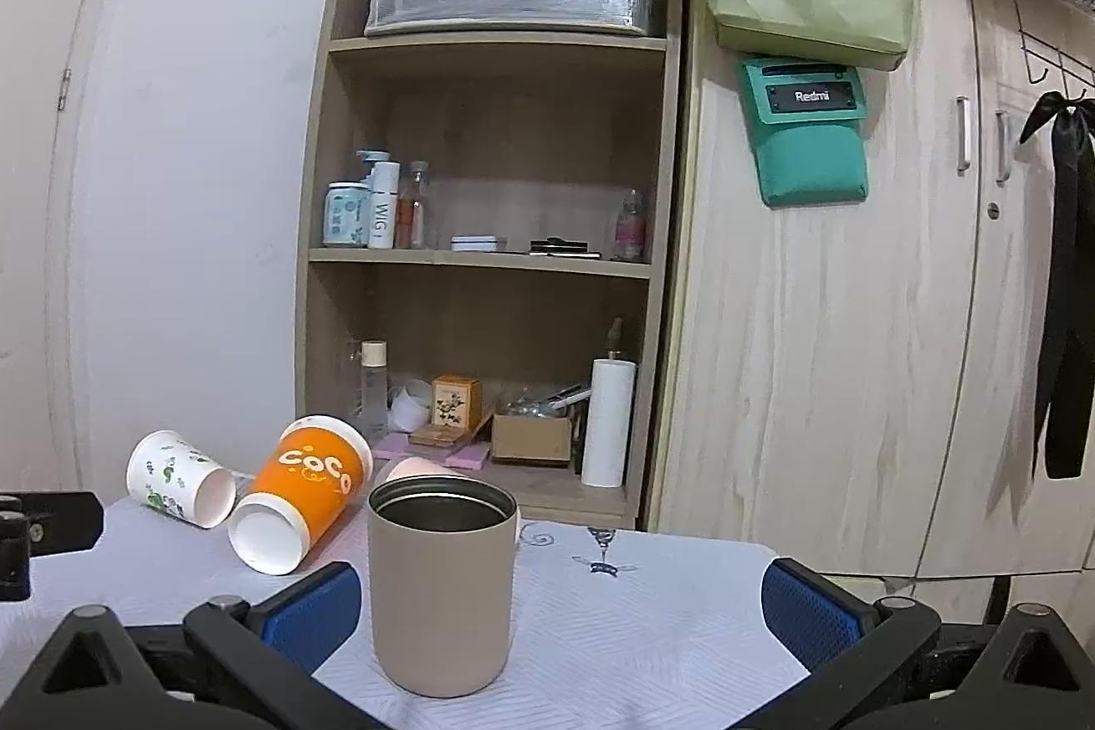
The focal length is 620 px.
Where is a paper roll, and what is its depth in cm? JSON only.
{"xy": [611, 376], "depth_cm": 84.4}
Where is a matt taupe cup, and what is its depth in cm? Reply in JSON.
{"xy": [472, 549], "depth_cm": 27.7}
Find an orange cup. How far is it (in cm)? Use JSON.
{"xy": [318, 466], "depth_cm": 44.4}
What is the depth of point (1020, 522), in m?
0.719
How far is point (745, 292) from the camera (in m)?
0.682
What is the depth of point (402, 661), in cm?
29.8
